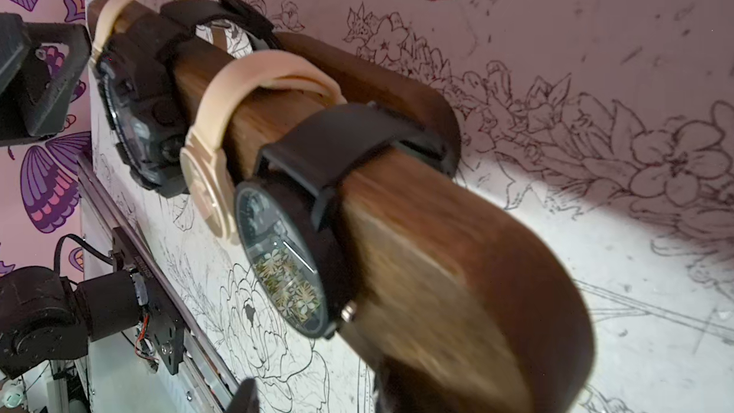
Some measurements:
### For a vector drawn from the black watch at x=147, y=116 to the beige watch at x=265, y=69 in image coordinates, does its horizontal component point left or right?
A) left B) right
B

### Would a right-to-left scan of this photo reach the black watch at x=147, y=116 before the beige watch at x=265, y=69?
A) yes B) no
B

